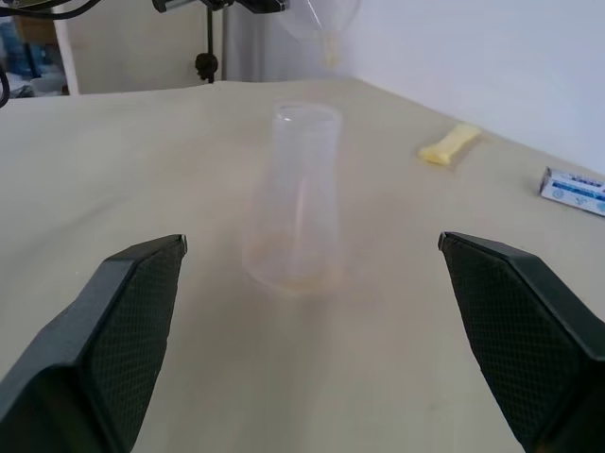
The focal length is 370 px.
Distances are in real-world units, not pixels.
Pixel (115, 270) and pixel (146, 285) sit about 0.7 centimetres from each other.
From where the picture was taken, pixel (115, 270) is about 7.0 centimetres away.
Taking depth into account, pixel (531, 417) and pixel (61, 98) are 70.2 centimetres apart.
From pixel (600, 199) to pixel (123, 376) it is 57.7 centimetres.
